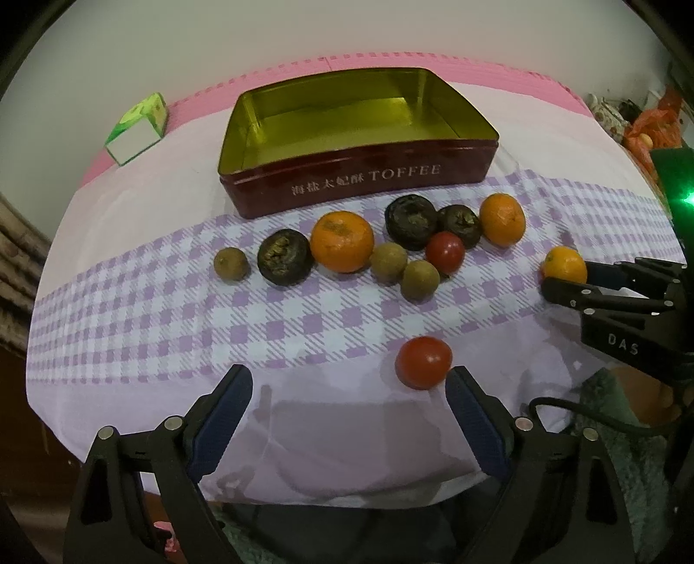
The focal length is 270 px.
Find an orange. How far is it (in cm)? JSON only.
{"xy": [341, 237], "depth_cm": 16.0}
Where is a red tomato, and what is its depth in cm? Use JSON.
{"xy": [423, 361], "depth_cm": 13.2}
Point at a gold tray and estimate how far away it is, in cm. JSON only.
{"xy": [379, 130], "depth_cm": 25.1}
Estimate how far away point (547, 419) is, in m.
0.132
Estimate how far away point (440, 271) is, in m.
0.169
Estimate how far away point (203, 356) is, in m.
0.164
